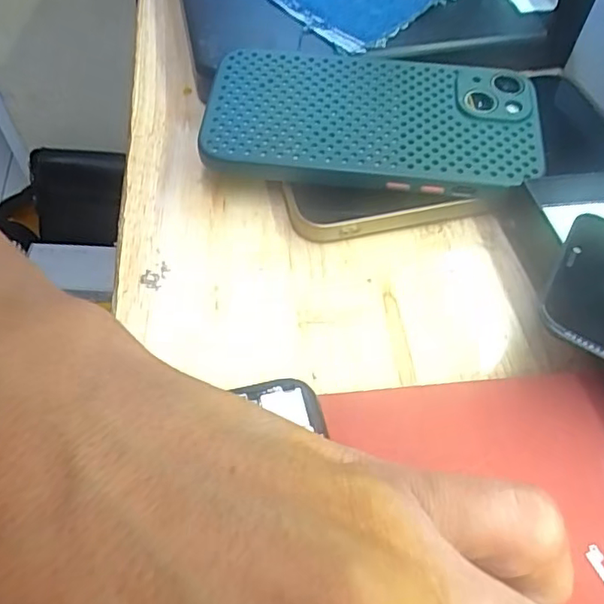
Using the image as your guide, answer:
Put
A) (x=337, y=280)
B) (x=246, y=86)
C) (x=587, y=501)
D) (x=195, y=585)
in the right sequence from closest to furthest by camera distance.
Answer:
(x=195, y=585)
(x=587, y=501)
(x=337, y=280)
(x=246, y=86)

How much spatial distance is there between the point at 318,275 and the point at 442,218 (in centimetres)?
6.1

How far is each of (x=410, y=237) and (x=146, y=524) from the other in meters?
0.182

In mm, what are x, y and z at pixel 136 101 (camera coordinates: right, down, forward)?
(-87, -106, 294)

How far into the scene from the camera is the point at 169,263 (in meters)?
0.234

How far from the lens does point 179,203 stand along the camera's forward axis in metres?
0.256

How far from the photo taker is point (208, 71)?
27.9 cm

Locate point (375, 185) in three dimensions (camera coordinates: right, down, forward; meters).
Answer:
(0.031, -0.049, 0.235)

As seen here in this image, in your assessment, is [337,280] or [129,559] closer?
[129,559]

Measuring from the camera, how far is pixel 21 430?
102 millimetres

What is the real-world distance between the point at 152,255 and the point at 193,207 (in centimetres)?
3.2

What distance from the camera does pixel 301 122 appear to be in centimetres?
24.2

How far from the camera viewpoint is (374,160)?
0.235 meters

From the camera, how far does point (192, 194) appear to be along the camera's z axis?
0.846ft

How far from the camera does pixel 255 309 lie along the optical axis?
8.77 inches

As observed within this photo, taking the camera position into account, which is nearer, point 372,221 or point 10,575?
point 10,575

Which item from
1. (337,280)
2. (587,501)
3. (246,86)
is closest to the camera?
(587,501)

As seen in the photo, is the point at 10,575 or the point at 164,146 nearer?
the point at 10,575

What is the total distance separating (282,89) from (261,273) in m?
0.087

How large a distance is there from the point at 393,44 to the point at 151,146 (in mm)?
133

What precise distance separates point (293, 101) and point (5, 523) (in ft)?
0.665

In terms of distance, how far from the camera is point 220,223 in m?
0.249

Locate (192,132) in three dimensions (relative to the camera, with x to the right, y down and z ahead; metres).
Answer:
(-0.055, -0.085, 0.279)
